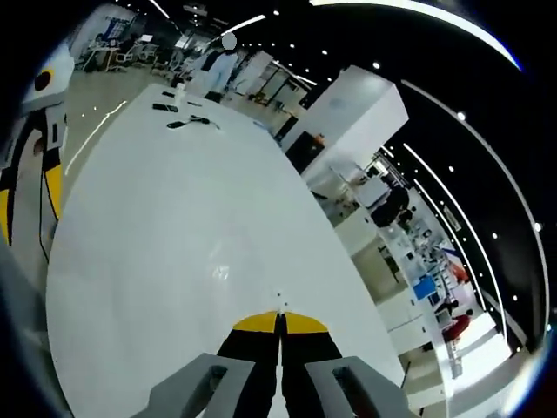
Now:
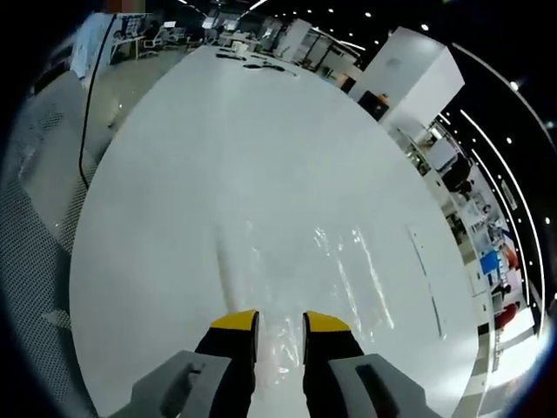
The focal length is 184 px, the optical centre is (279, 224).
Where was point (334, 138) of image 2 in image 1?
[215, 210]
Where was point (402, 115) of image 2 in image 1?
[337, 154]
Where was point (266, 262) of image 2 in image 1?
[134, 315]
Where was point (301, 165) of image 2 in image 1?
[168, 248]
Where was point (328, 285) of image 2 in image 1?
[170, 332]
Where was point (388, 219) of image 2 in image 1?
[245, 284]
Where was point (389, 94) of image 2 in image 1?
[325, 134]
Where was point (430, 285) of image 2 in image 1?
hidden
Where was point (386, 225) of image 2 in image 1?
[240, 290]
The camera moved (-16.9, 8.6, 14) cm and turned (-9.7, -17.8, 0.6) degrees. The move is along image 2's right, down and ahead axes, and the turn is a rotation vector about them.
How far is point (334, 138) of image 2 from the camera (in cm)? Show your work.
In image 1: (215, 210)
Lens distortion: too large to triangulate
Depth ≈ 42.1 cm
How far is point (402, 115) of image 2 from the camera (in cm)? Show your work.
In image 1: (337, 154)
Lens distortion: too large to triangulate
Depth ≈ 183.1 cm
